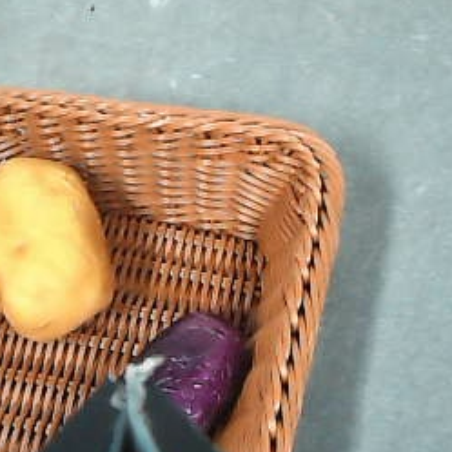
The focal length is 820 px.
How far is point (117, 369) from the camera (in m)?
0.368
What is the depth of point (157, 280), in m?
0.388
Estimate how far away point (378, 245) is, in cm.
38.8
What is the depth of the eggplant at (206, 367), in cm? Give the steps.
True size: about 3.8 cm
Edges: (168, 329), (235, 396)
Size in pixels = sqrt((235 - 168)^2 + (396 - 329)^2) = 95 px
Distance = focal length * true size / size in pixels = 820 * 3.8 / 95 = 32.8 cm
